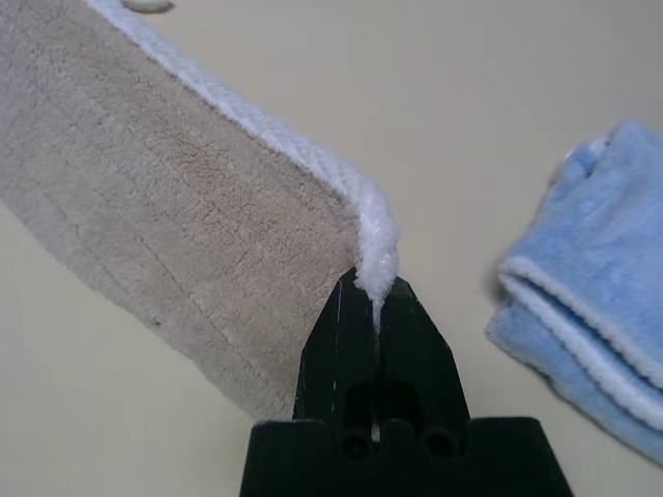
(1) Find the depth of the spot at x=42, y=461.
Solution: 5.7 in
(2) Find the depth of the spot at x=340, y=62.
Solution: 9.9 in
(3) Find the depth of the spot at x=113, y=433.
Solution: 6.0 in
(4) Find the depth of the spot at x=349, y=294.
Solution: 4.2 in
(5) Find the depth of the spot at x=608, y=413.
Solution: 6.5 in
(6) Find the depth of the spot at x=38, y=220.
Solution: 6.7 in
